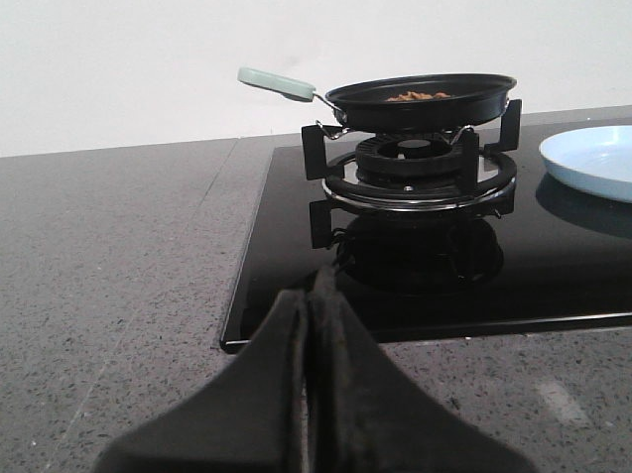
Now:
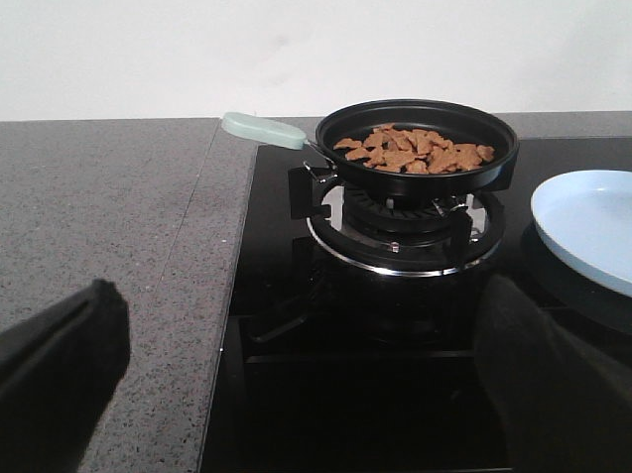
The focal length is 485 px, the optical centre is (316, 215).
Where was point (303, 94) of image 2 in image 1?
[315, 110]
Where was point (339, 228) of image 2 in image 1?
[354, 183]
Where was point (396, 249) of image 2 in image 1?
[410, 189]
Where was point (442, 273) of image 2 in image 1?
[457, 206]
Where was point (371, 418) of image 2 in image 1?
[394, 300]
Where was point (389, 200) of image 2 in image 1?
[400, 155]
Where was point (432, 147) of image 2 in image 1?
hidden
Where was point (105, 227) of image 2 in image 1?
[131, 206]
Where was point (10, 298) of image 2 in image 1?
[40, 254]
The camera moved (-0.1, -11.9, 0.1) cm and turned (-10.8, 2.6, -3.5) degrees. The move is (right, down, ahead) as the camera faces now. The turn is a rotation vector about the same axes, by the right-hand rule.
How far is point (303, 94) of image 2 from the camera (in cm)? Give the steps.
Match in image 1: (315, 110)
Lens distortion: small
Without the rotation = (315, 110) rotated by (10.8, -2.6, 3.5) degrees = (302, 8)
Disparity in y = 8 − 94 = -86 px
Pixels from centre = 8 − 215 = -207 px
Depth = (focal length × move down − pixels from centre × move ahead) / disparity = (485 × (-11.9) − (-207) × 0.1) / (-86) = (-5771.5 − (-20.7)) / (-86) = -5750.8 / (-86) = 66.9 cm
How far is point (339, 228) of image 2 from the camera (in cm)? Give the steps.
Match in image 1: (354, 183)
Lens distortion: small
Without the rotation = (354, 183) rotated by (10.8, -2.6, 3.5) degrees = (337, 91)
Disparity in y = 91 − 228 = -137 px
Pixels from centre = 91 − 215 = -124 px
Depth = (focal length × move down − pixels from centre × move ahead) / disparity = (485 × (-11.9) − (-124) × 0.1) / (-137) = (-5771.5 − (-12.4)) / (-137) = -5759.1 / (-137) = 42.0 cm
